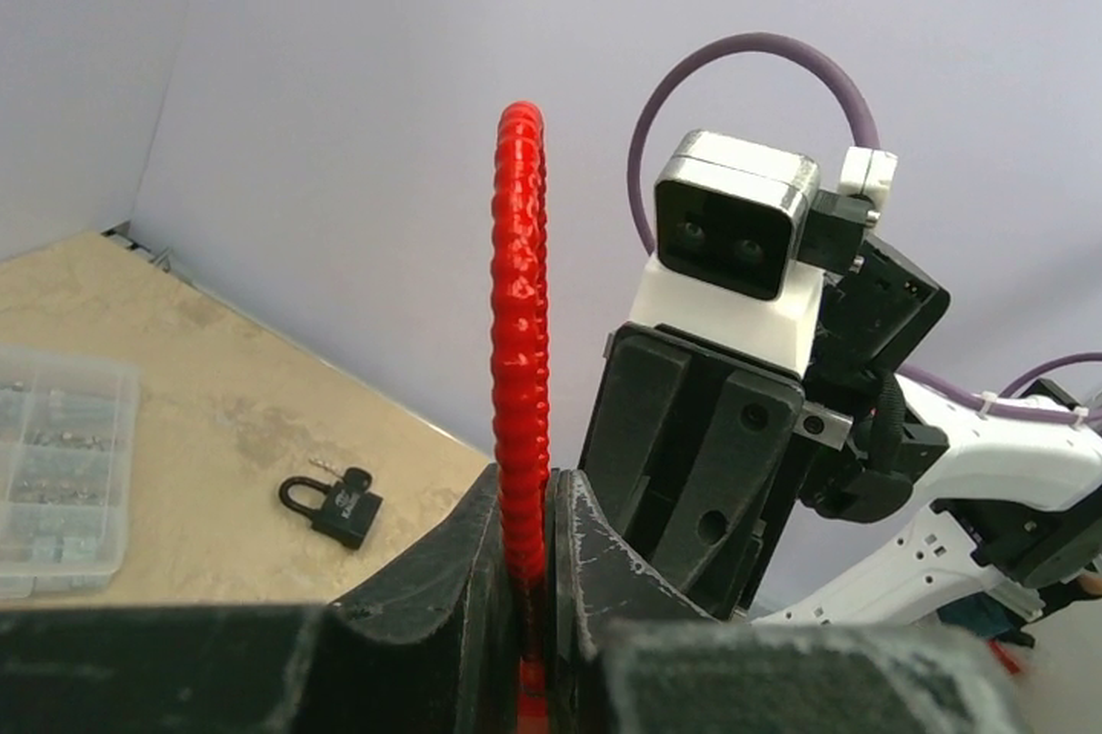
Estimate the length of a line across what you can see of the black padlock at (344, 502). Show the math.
Physical span ~ 8.7 cm
Edge pixels: (293, 477), (374, 517)
Span in the image = sqrt((374 - 293)**2 + (517 - 477)**2) = 90 px
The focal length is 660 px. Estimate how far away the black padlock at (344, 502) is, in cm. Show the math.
Distance from the camera = focal length * physical span / span in the image = 660 * 8.7 / 90 = 63.8 cm
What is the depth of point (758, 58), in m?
0.612
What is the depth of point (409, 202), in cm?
72.4
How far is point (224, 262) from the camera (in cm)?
78.9
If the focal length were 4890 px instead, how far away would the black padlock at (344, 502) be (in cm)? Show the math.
Distance from the camera = focal length * physical span / span in the image = 4890 * 8.7 / 90 = 472.7 cm
